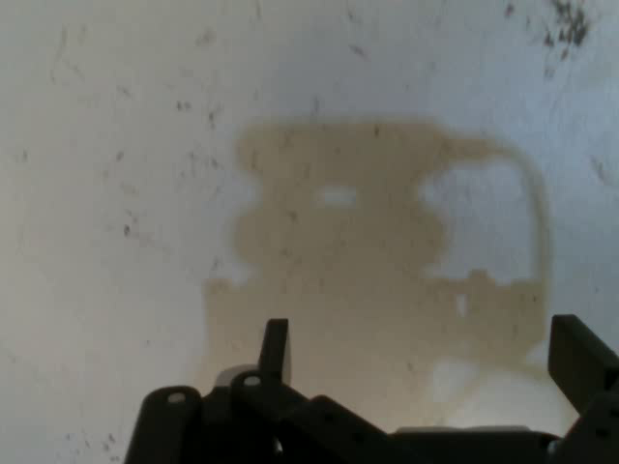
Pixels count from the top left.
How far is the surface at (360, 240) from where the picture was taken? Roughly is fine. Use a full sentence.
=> In camera coordinates, the surface at (360, 240) has a depth of 25 cm.
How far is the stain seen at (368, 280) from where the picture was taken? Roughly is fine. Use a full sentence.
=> In camera coordinates, the stain seen at (368, 280) has a depth of 26 cm.
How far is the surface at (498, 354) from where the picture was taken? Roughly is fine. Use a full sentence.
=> In camera coordinates, the surface at (498, 354) has a depth of 25 cm.
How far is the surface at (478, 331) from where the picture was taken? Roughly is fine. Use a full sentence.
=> In camera coordinates, the surface at (478, 331) has a depth of 25 cm.
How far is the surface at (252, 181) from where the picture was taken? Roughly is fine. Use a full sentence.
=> In camera coordinates, the surface at (252, 181) has a depth of 26 cm.
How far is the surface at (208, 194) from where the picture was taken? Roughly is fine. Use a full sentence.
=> In camera coordinates, the surface at (208, 194) has a depth of 26 cm.
